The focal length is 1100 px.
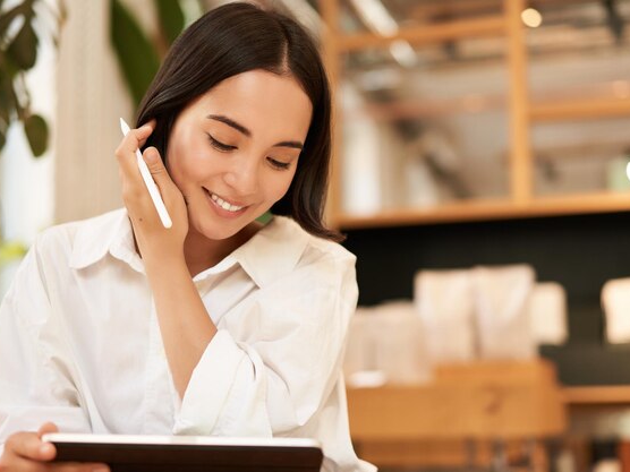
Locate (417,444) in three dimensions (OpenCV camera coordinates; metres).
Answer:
(0.33, 0.67, 3.53)

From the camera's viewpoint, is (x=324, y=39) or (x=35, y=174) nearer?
(x=35, y=174)

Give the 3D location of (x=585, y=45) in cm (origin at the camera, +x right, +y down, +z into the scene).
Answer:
(120, -85, 491)

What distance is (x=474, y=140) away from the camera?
5.04 m

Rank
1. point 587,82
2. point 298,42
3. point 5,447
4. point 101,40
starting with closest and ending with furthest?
point 5,447, point 298,42, point 101,40, point 587,82

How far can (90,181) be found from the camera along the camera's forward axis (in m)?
3.04

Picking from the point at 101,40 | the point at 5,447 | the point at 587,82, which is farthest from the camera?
the point at 587,82

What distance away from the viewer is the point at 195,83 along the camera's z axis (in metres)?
1.27

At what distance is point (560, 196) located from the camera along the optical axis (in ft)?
15.9

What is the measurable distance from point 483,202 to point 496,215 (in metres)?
0.09

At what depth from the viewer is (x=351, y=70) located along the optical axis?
5245mm

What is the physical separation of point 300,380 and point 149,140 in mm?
351

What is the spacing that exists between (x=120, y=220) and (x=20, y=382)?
226 mm

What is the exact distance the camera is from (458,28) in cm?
508

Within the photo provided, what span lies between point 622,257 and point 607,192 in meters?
0.37

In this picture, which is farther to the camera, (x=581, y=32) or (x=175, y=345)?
(x=581, y=32)

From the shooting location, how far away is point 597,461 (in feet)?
14.2

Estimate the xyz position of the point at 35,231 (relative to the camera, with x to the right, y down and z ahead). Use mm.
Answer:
(-800, -13, 3167)

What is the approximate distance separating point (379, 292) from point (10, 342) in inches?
163

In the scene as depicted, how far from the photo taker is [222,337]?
117 centimetres

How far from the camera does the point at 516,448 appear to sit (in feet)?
11.5

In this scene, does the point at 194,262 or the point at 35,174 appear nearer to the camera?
the point at 194,262

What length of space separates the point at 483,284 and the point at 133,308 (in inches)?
105
